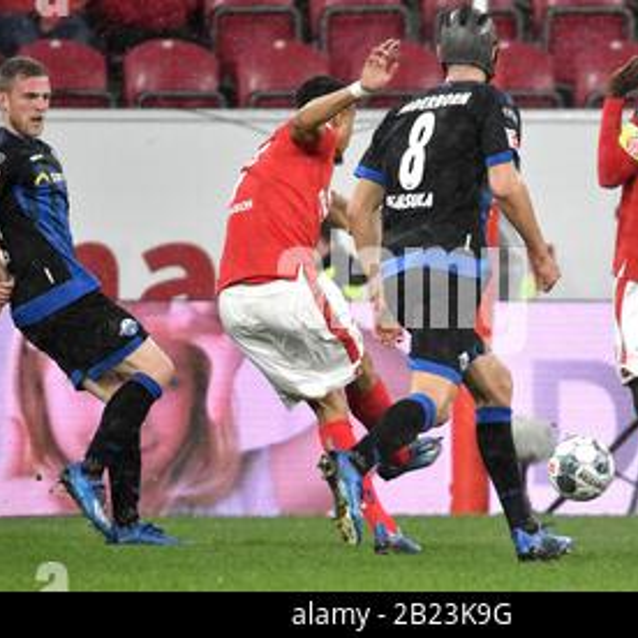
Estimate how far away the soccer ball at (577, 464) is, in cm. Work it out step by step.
Endpoints: (547, 468), (616, 468)
Physical size ~ 26.6 cm
Size in pixels = 616 - 547 = 69 px
Focal length ~ 4660 px
Depth = focal length * physical size / size in pixels = 4660 * 26.6 / 69 = 1796.5 cm
